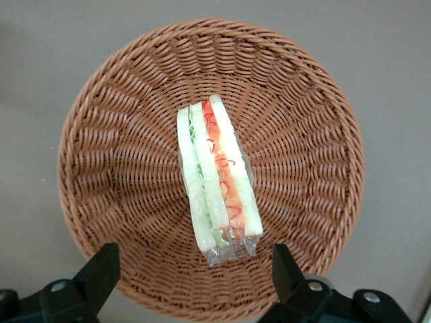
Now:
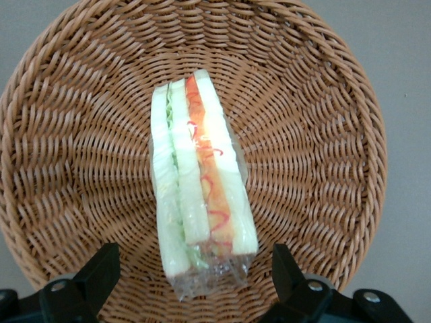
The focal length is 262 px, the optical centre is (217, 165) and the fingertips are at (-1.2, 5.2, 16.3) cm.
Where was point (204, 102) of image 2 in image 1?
[219, 123]
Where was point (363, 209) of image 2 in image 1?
[346, 201]
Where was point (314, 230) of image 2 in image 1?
[309, 219]
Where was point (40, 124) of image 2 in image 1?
[91, 142]
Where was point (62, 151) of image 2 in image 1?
[105, 162]
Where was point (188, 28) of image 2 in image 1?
[202, 61]
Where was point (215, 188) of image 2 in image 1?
[231, 190]
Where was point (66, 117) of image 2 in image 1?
[108, 135]
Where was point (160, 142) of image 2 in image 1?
[187, 155]
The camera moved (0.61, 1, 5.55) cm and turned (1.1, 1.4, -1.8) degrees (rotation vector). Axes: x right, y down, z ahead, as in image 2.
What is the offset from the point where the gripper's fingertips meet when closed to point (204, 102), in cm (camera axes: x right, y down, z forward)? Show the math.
In image 1: (219, 123)
Lens distortion: small
With the camera's turn undone = (219, 123) rotated by (-1.1, -1.4, 1.8) degrees = (214, 128)
Shift in y = 128 - 102 = 26 px
Pixels from centre = 128 - 165 = -37 px
Depth = (focal length · move down - pixels from centre · move ahead) / shift = (262 · 1 - (-37) · 5.55) / 26 = (262 - (-205.35)) / 26 = 467.35 / 26 = 18.0 cm
Right of the camera = (x - centre x) · depth / focal length = (204 - 217) · 18.0 / 262 = -0.9 cm
Down from the camera = (y - centre y) · depth / focal length = (102 - 165) · 18.0 / 262 = -4.3 cm
Offset = (right, down, depth) - fingertips = (-0.9, -4.3, 18.0) - (-1.2, 5.2, 16.3) = (0.3, -9.5, 1.7) cm
Would the fingertips close on that exact spot? no
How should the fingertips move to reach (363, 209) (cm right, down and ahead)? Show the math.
In image 1: (346, 201)
Lens distortion: small
With the camera's turn undone = (346, 201) rotated by (-1.1, -1.4, 1.8) degrees = (337, 210)
Shift in x = 337 - 363 = -26 px
Pixels from centre = 337 - 217 = 120 px
Depth = (focal length · move right - pixels from centre · move ahead) / shift = (262 · 0.61 - 120 · 5.55) / (-26) = (159.82 - 666) / (-26) = -506.18 / (-26) = 19.5 cm
Right of the camera ≈ 11.0 cm
Down from the camera ≈ 3.4 cm
Offset = (right, down, depth) - fingertips = (11.0, 3.4, 19.5) - (-1.2, 5.2, 16.3) = (12.2, -1.8, 3.2) cm
Would the fingertips close on that exact spot? no
